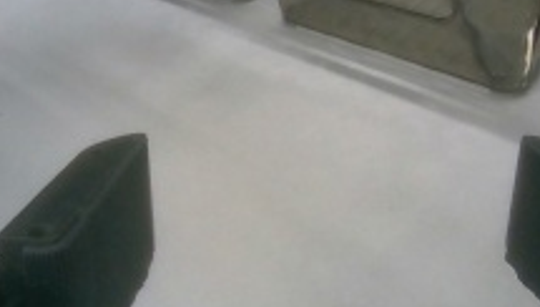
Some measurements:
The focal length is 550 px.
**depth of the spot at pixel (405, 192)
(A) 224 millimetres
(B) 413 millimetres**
(A) 224 millimetres

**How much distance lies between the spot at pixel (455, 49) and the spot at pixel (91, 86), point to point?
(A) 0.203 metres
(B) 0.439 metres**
(A) 0.203 metres

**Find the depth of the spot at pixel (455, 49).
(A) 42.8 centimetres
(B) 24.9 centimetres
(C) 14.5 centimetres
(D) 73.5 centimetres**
(B) 24.9 centimetres

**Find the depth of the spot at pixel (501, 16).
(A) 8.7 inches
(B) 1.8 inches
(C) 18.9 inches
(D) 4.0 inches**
(A) 8.7 inches

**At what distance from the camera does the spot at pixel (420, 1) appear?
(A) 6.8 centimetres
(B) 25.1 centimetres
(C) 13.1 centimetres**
(B) 25.1 centimetres

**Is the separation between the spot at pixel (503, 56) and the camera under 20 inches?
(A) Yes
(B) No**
(A) Yes

